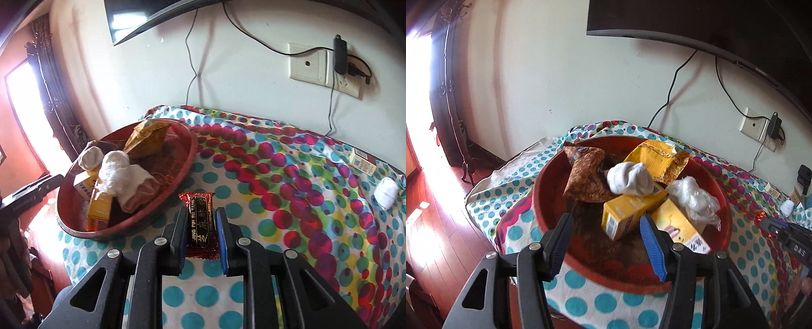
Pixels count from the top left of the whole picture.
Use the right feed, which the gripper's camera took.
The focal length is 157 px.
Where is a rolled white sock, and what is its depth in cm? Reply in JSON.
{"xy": [629, 178], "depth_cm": 18.1}
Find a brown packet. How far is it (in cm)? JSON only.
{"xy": [587, 177], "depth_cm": 20.6}
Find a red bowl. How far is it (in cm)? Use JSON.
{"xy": [548, 202], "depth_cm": 22.4}
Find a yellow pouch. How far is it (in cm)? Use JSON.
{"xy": [657, 157], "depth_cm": 27.5}
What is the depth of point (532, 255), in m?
0.065
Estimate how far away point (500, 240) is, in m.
0.180
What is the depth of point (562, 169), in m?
0.288
